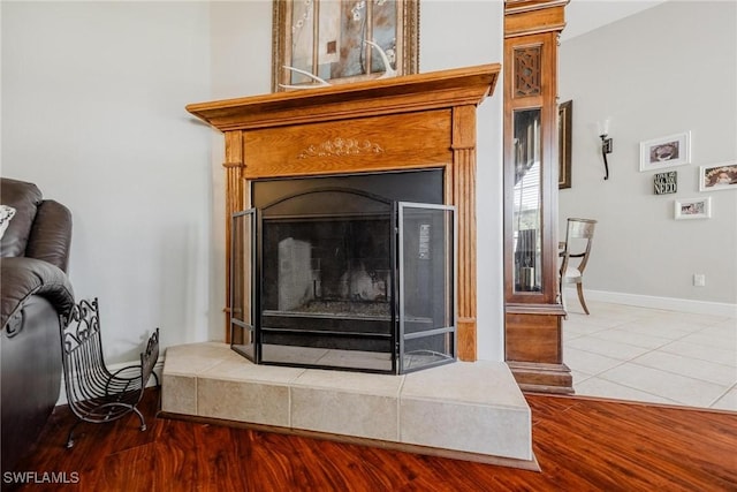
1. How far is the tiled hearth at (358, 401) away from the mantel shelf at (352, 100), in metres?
1.267 metres.
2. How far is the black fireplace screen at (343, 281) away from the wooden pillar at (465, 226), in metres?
0.590 metres.
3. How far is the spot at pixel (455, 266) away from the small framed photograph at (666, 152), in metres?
3.039 metres.
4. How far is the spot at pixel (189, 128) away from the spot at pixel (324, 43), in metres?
0.818 metres.
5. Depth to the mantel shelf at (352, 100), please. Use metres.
1.727 metres.
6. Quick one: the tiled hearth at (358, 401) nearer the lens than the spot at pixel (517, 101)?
Yes.
